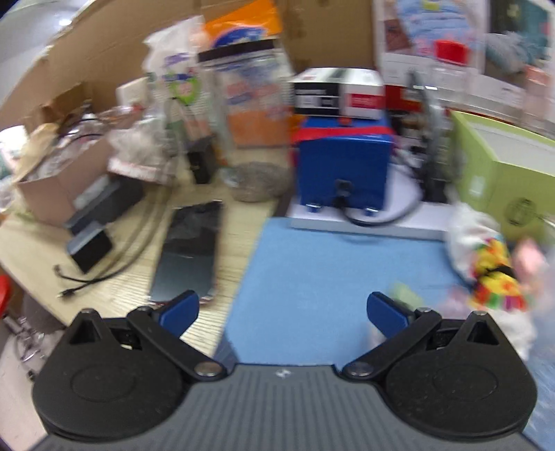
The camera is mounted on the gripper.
> Can you see whether the surface at [242, 291] or the surface at [211, 158] is farther from the camera?
[A] the surface at [242, 291]
[B] the surface at [211, 158]
[B] the surface at [211, 158]
> How far back from the lens is the surface at [74, 225]?
[A] 186 mm
[B] 119 mm
[C] 292 mm
[C] 292 mm
> Please tell me the depth of the surface at [242, 299] as seen from the camera.
[A] 225 mm
[B] 601 mm
[C] 368 mm
[A] 225 mm
> Who is nearer to the camera, the surface at [449, 64] or the surface at [457, 297]?
[A] the surface at [457, 297]
[B] the surface at [449, 64]
[A] the surface at [457, 297]
